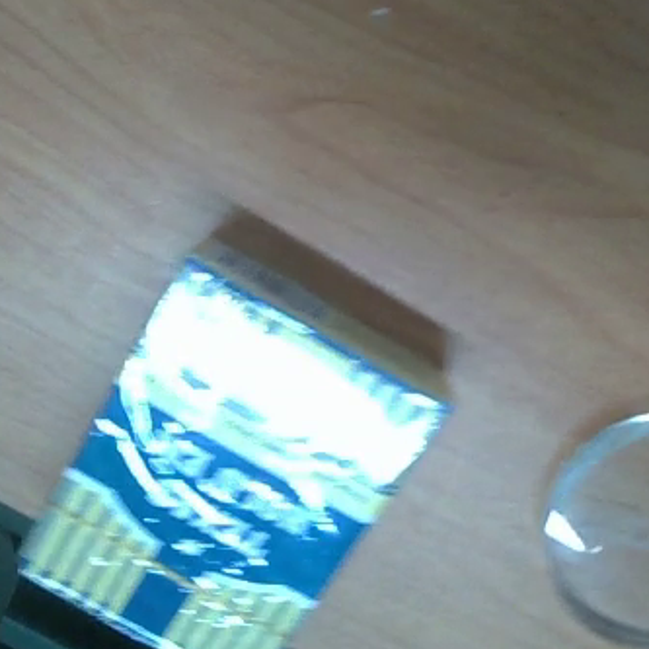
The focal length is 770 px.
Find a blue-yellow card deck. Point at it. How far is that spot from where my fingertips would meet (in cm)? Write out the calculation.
Where the fingertips would meet: at (358, 518), depth ~ 9.5 cm
Blue-yellow card deck: at (260, 425), depth ~ 16.6 cm
Ahead = object depth - fingertip depth = 16.6 - 9.5 = 7.1 cm
Right of the fingertips ~ -2.1 cm
Down from the fingertips ~ 0.5 cm
Total distance = sqrt(ahead**2 + right**2 + down**2) = sqrt(7.1**2 + (-2.1)**2 + 0.5**2) = 7.4 cm
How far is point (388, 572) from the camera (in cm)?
19.6
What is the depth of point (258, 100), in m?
0.17
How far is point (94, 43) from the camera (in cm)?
16.9
